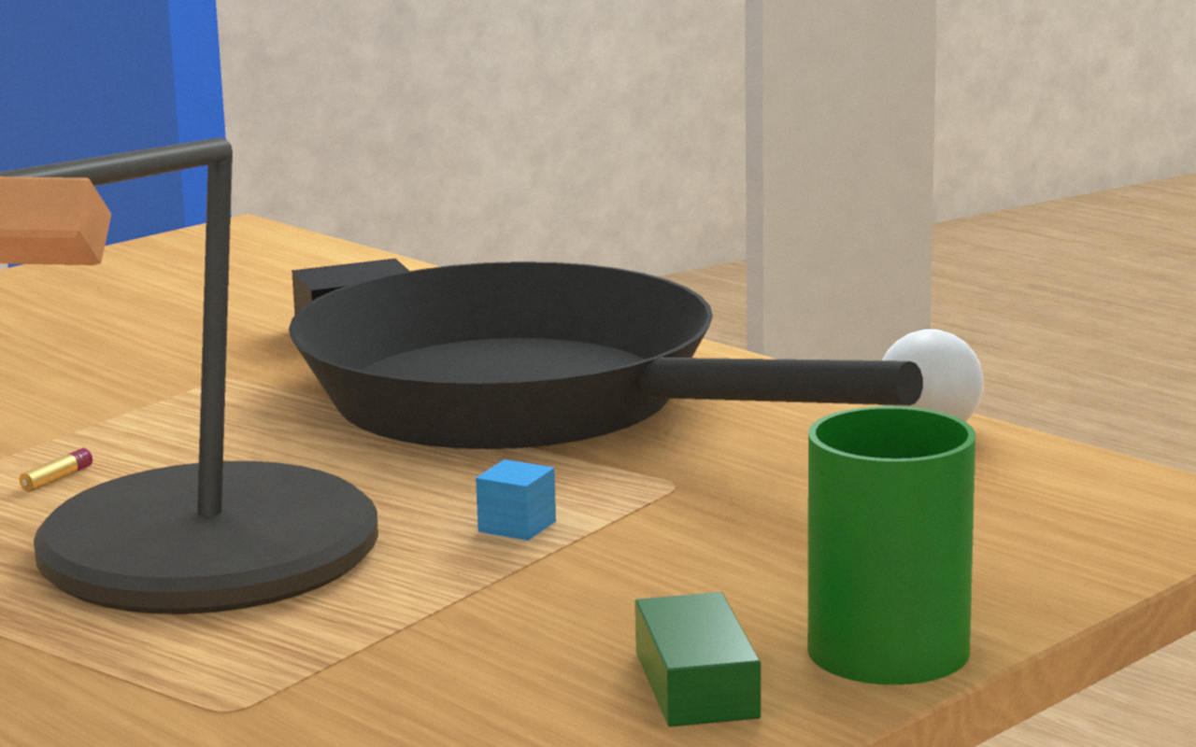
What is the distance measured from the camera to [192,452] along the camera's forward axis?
130.7 centimetres

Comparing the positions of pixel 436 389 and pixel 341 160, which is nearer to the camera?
pixel 436 389

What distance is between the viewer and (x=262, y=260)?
168.3cm

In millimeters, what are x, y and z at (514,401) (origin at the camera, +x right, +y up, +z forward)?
(-44, -15, 1275)

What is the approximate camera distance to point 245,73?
163.84 inches

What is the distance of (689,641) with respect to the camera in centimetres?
99.7

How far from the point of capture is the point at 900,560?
39.22 inches

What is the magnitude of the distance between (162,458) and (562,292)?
29.4 cm

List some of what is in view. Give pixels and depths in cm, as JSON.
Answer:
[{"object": "battery", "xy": [55, 470], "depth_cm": 126.3}, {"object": "mug", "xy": [890, 543], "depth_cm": 99.4}]

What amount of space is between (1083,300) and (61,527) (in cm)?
355.0

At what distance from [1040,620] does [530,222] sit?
3.507 m

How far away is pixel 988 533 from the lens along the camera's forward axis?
3.843 ft

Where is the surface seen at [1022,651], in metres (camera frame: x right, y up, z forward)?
(0.182, -0.119, 1.042)

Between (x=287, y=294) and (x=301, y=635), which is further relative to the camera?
(x=287, y=294)

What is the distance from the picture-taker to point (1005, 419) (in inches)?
152.66

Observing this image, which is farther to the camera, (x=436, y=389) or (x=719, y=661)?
(x=436, y=389)

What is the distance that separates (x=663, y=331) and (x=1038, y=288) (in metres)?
3.259

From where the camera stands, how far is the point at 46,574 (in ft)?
3.701
